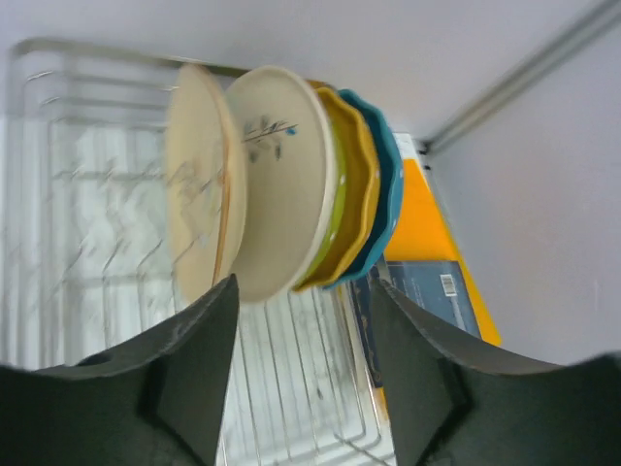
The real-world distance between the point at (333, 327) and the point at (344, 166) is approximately 227 mm.
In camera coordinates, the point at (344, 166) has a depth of 299 mm.
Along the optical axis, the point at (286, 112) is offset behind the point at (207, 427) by 203 mm.
